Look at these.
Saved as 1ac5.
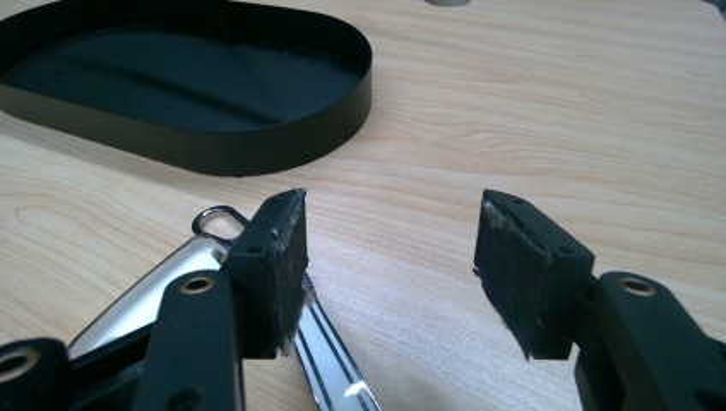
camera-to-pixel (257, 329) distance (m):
0.074
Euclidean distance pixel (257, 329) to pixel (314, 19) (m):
0.265
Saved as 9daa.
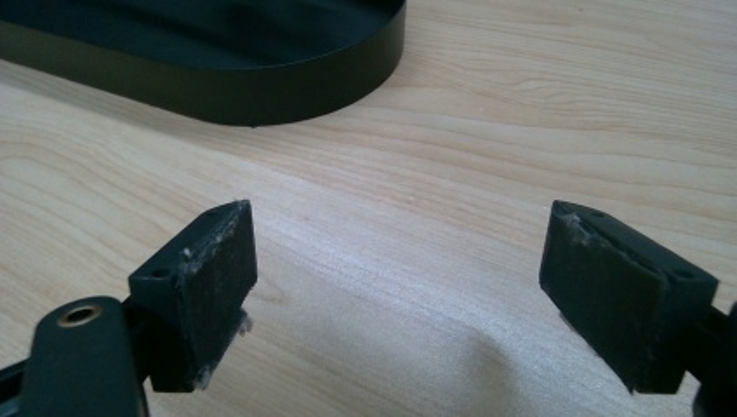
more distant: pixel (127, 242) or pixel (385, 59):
pixel (385, 59)
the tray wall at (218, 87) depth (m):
0.162
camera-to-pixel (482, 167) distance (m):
0.161
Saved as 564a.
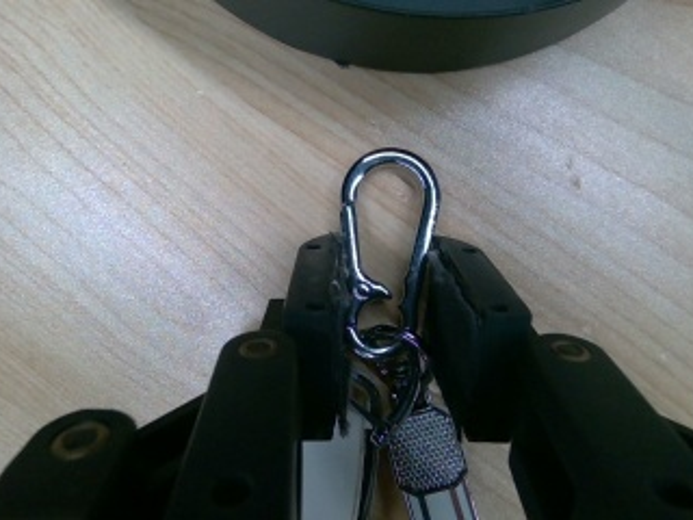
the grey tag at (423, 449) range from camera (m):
0.084
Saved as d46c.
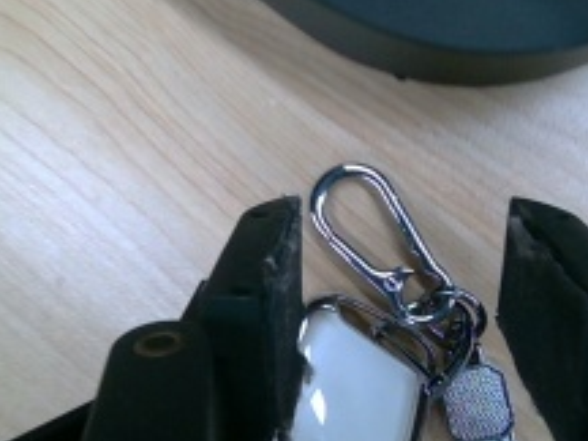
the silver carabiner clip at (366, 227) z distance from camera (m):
0.152
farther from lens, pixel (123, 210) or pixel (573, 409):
pixel (123, 210)
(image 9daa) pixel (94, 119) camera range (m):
0.184
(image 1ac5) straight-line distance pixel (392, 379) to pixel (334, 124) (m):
0.132
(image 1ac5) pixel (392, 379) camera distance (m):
0.131
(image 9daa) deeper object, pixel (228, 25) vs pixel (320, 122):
pixel (228, 25)
